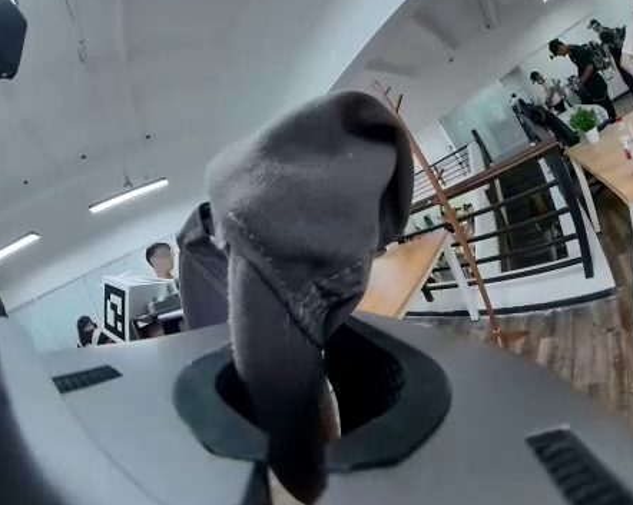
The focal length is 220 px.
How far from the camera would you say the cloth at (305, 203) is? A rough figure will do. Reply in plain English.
Relative to the camera, the cloth at (305, 203) sits at a depth of 6 cm.
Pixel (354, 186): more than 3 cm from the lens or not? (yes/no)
Yes.
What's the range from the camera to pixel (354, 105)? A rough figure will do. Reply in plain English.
Pixel (354, 105) lies at roughly 6 cm from the camera.
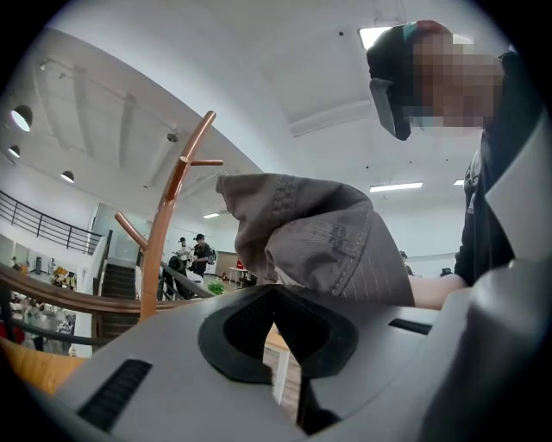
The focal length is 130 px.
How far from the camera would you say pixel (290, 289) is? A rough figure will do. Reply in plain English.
Relative to the camera, pixel (290, 289) sits at a depth of 9 cm.
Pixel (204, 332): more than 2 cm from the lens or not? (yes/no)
Yes.
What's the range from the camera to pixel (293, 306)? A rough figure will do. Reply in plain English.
Pixel (293, 306) lies at roughly 8 cm from the camera.
